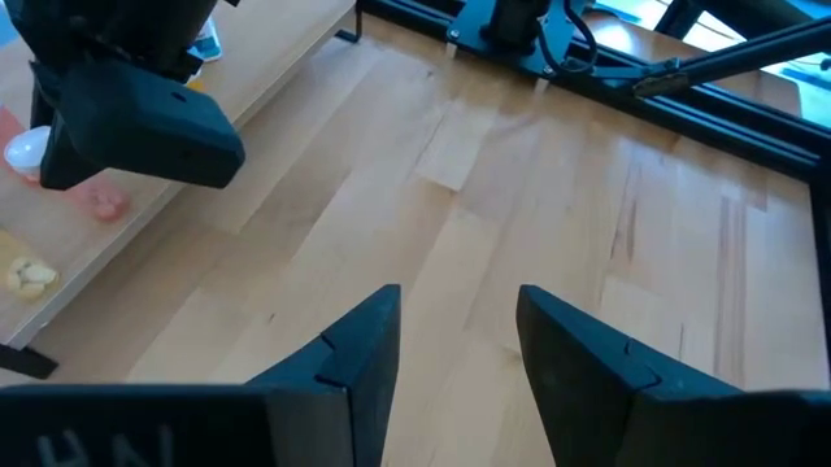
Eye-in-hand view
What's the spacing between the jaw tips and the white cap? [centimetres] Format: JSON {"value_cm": 25.2}
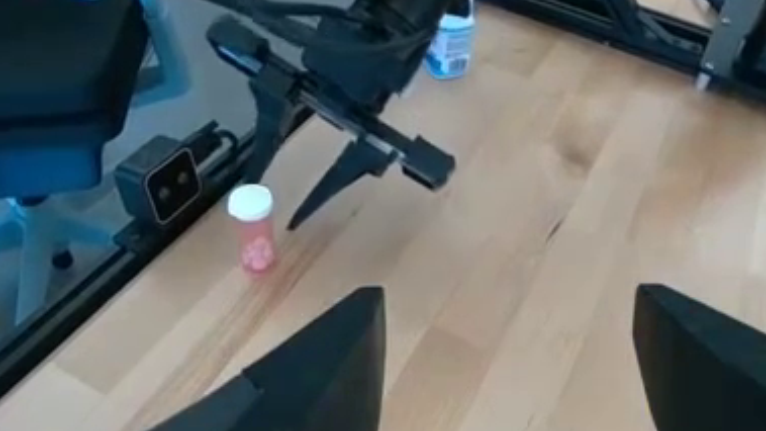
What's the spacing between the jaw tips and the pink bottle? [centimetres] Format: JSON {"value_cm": 33.6}
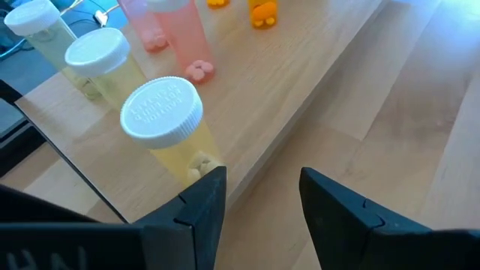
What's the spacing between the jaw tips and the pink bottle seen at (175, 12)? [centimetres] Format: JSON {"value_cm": 10.4}
